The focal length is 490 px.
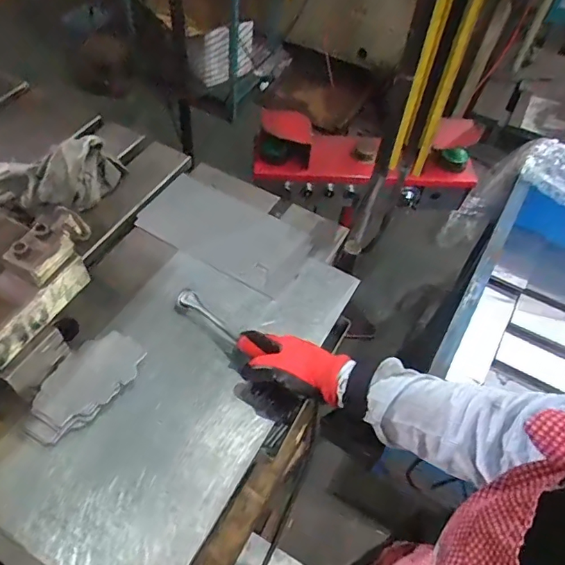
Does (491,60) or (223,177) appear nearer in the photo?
(223,177)

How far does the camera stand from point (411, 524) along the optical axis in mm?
1446

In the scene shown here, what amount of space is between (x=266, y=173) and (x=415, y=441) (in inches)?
35.86

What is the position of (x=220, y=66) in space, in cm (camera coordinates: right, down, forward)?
(-30.5, -106.1, 242.6)

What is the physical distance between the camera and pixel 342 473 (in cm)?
148.0

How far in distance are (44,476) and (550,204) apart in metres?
1.54

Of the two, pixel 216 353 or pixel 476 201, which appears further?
pixel 476 201

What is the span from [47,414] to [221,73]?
2.25 m

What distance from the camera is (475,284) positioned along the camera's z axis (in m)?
1.18

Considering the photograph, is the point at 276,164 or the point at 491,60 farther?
the point at 491,60

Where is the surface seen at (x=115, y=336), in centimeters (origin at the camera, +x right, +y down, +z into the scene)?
(-21.0, 6.9, 62.2)

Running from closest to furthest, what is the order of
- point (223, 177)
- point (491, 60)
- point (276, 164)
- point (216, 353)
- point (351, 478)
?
point (216, 353) → point (223, 177) → point (276, 164) → point (351, 478) → point (491, 60)

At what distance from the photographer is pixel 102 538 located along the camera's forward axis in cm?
52.3

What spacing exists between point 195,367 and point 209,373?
20 mm

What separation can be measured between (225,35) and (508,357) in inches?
69.86

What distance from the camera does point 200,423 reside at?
0.60 m

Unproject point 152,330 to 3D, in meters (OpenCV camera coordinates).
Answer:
(-0.179, 0.065, 0.678)

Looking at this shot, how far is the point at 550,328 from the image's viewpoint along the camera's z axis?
1.56m

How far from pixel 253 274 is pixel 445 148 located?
0.76m

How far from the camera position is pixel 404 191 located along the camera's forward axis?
4.295 feet

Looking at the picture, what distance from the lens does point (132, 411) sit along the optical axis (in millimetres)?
591

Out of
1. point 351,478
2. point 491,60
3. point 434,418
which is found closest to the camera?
point 434,418

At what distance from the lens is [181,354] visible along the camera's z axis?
0.65 m
